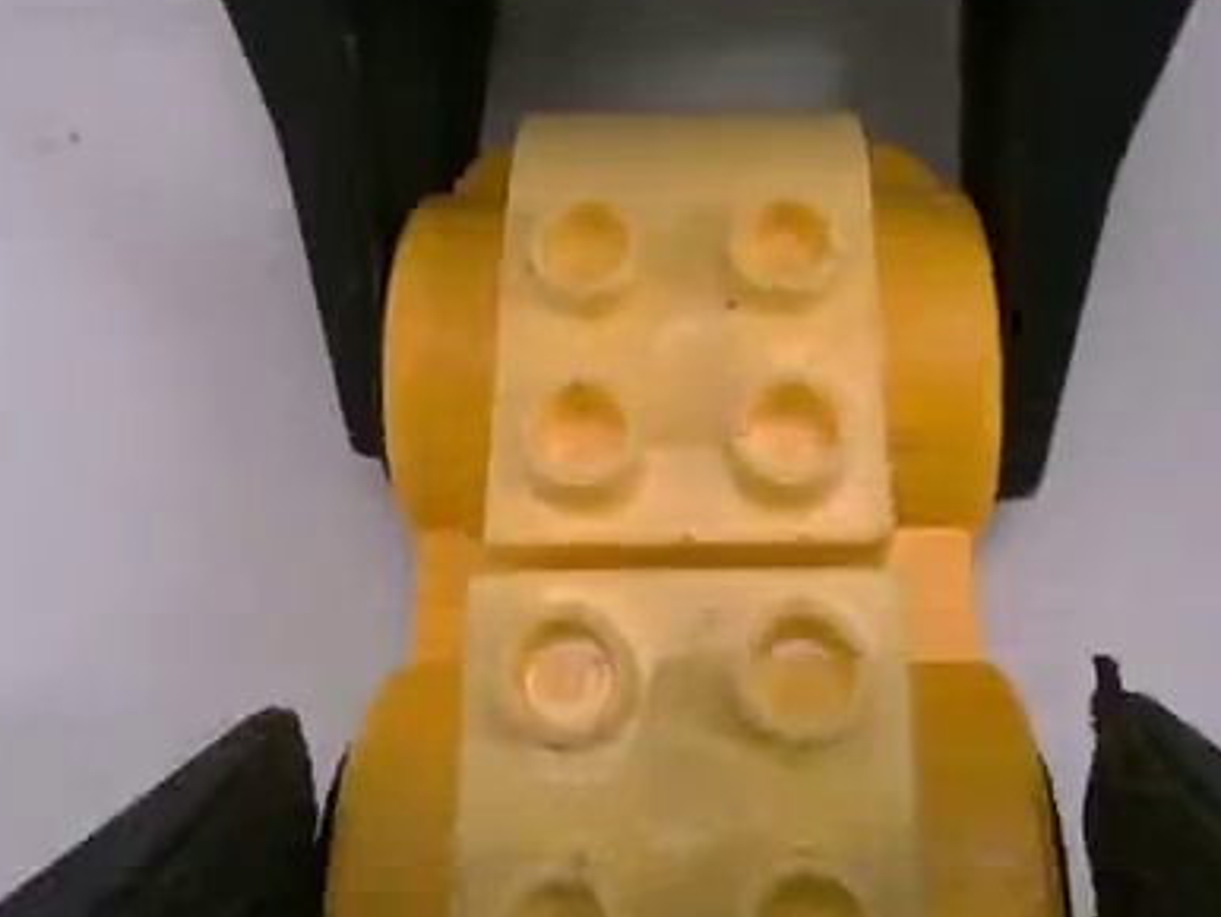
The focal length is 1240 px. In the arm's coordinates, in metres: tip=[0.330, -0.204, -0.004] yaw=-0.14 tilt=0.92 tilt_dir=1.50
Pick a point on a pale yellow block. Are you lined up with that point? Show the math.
Pale yellow block: at (687, 864)
Where the gripper would land if it went straight down: (704, 769)
Error right in the image ≈ 0.000 m
Error up in the image ≈ -0.007 m
Image right, in the arm's axes = (cos(yaw), sin(yaw)) = (cos(-0.14), sin(-0.14)) = (0.990, -0.140)
Image up, in the arm's axes = (-sin(yaw), cos(yaw)) = (0.140, 0.990)
Move = error right * image right + error up * image up = 0.000 * (0.990, -0.140) + (-0.007) * (0.140, 0.990) = (-0.001, -0.007) m
Goal = tip + move = (0.330, -0.204) + (-0.001, -0.007) = (0.329, -0.211) m
Length of the move = sqrt((-0.001)^2 + (-0.007)^2) = 0.007 m
Lined up (within 0.02 m)? 0.007 < 0.02, so yes
